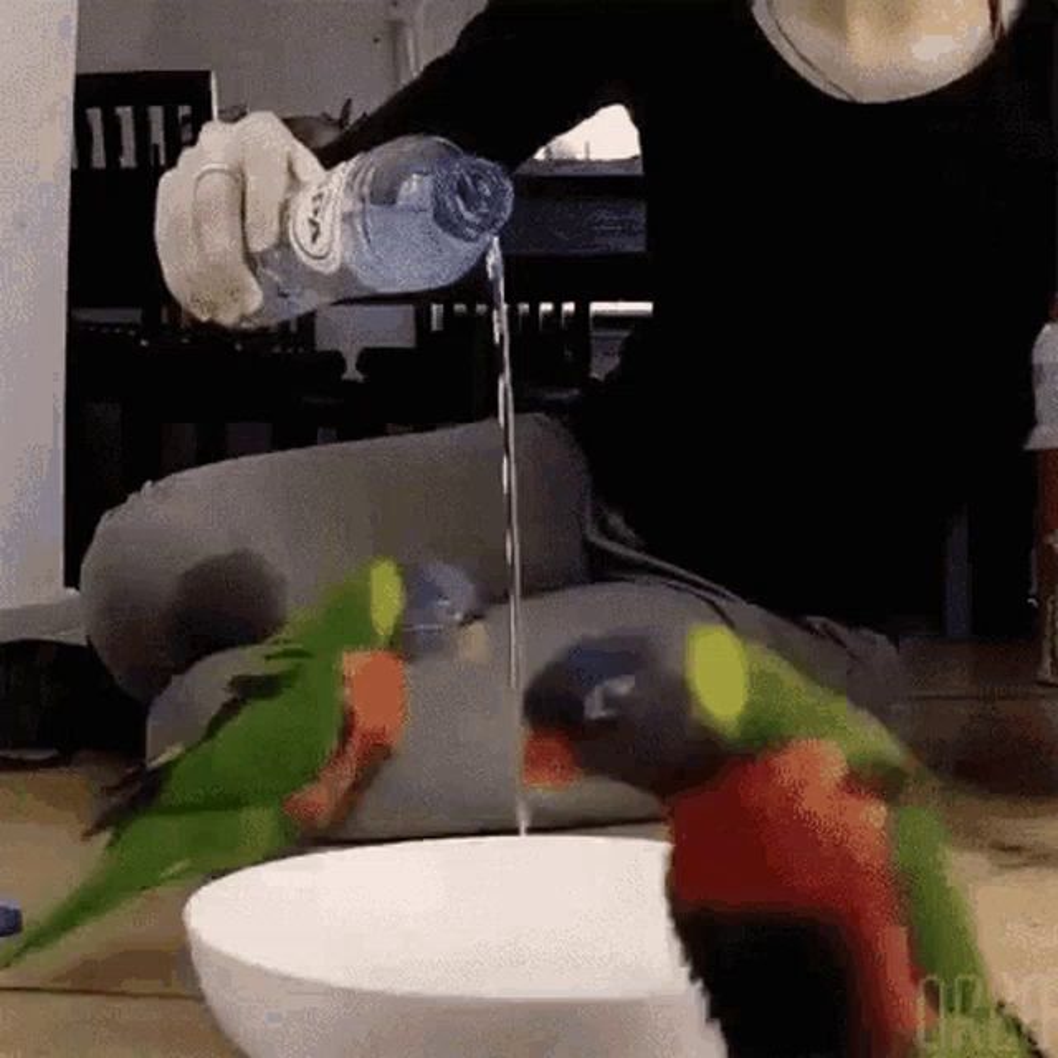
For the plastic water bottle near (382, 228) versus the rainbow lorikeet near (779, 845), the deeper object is the plastic water bottle.
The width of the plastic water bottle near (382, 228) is 6.0 centimeters.
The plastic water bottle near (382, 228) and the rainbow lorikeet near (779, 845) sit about 33.0 centimeters from each other.
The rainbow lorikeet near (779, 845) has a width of 10.6 centimeters.
